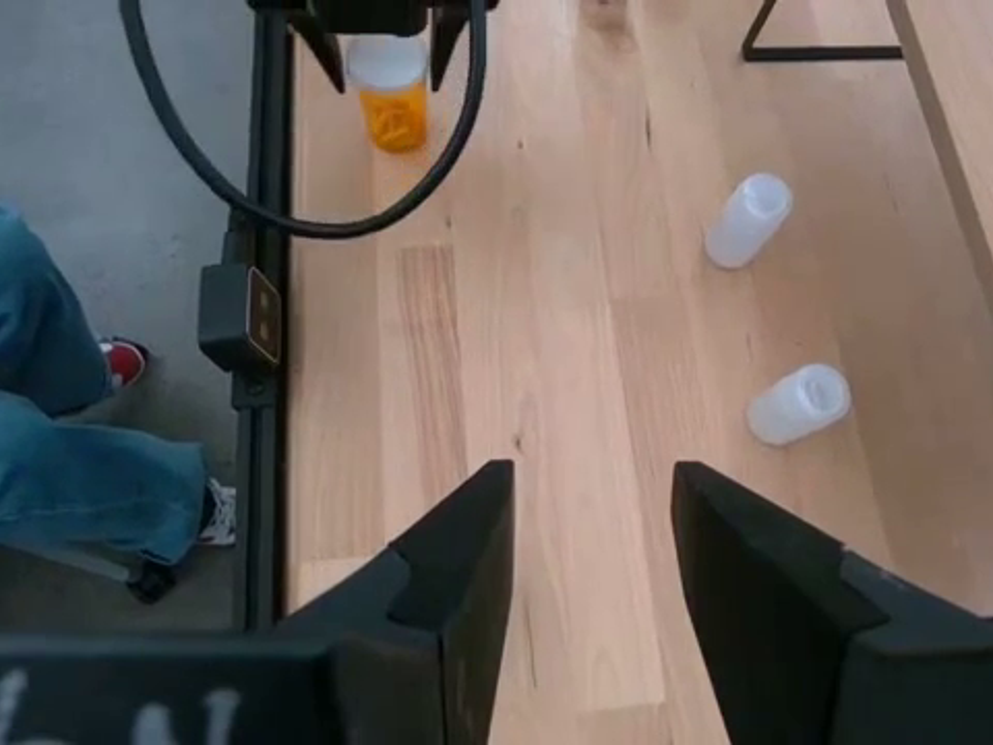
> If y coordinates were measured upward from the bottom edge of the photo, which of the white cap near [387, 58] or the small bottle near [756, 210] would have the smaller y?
the small bottle
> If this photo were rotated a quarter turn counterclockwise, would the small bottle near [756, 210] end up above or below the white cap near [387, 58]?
above
